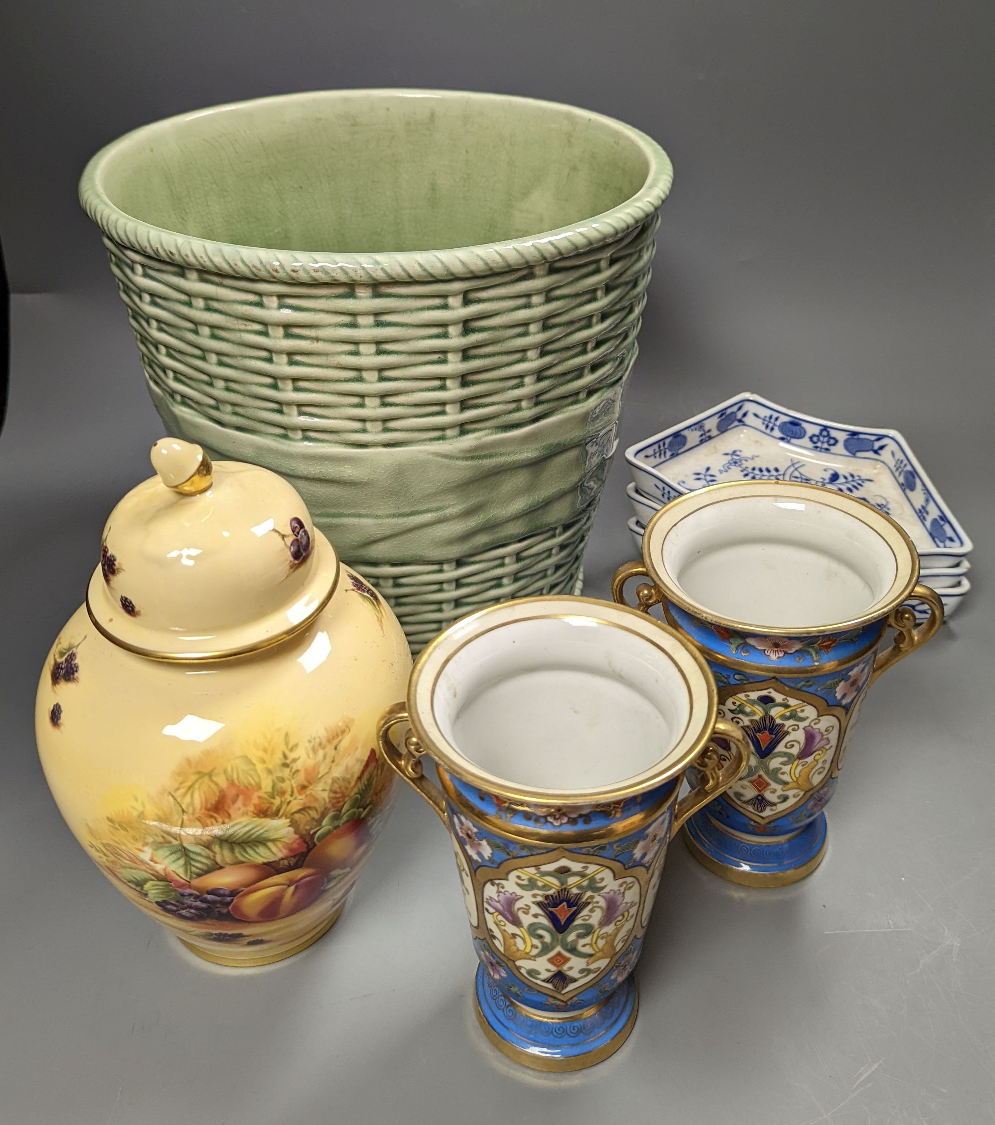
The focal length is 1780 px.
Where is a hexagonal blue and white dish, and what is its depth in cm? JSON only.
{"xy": [798, 459], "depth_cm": 98.3}
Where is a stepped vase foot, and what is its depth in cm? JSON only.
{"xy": [555, 1030], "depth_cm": 66.2}
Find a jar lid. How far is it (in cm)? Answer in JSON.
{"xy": [208, 559], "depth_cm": 58.4}
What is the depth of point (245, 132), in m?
0.829
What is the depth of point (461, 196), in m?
0.874
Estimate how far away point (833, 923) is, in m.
0.721
